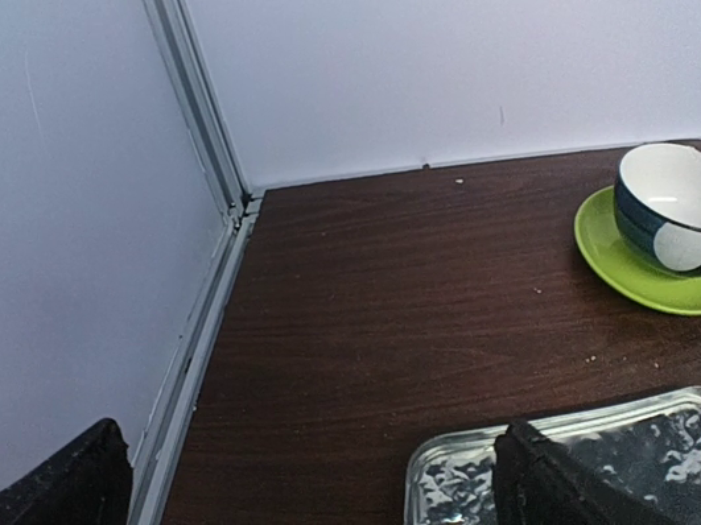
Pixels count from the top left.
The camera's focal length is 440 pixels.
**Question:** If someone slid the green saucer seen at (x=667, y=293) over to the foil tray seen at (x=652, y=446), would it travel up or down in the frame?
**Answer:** down

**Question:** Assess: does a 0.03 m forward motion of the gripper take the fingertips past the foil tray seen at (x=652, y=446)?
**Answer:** no

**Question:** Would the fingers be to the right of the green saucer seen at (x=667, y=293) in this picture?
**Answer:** no

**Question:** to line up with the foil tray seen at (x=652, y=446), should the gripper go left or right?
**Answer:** right

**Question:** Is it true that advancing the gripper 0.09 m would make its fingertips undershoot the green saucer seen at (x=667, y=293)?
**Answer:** yes

